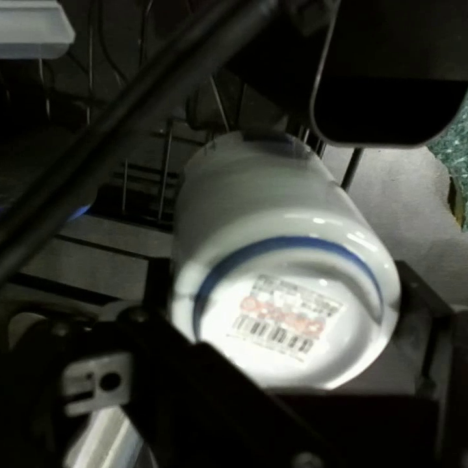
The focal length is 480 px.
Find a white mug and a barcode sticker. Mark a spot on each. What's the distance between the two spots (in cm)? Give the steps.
White mug: pixel (275, 221), depth ≈ 13.4 cm
Barcode sticker: pixel (285, 318), depth ≈ 14.3 cm
Difference across the image ≈ 2.9 cm
Depth difference = 14.3 − 13.4 = 0.9 cm
Total distance = √(difference across the image² + depth difference²) = √(2.9² + 0.9²) = 3.0 cm
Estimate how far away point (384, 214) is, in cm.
35.2
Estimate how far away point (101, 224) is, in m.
0.40
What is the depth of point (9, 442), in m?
0.08
